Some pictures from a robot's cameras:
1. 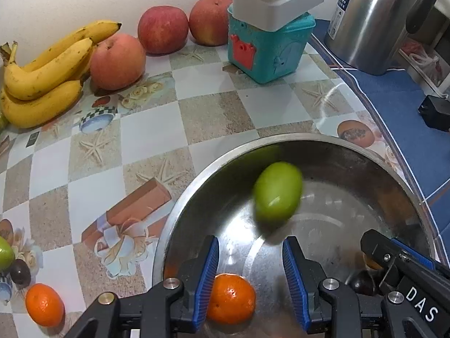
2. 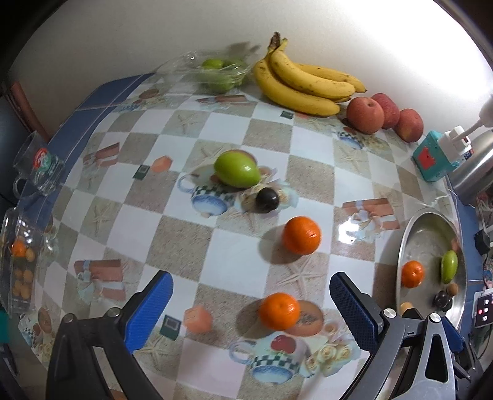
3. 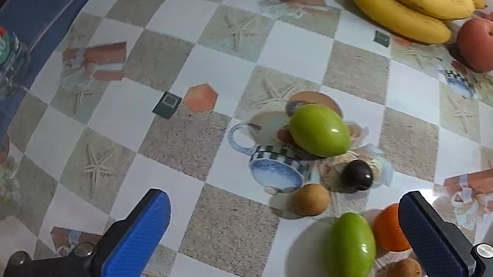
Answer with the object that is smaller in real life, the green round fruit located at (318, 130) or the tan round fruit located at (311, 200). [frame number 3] the tan round fruit
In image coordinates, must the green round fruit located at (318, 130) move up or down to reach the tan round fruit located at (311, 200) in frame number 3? down
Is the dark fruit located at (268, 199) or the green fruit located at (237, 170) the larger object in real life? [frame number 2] the green fruit
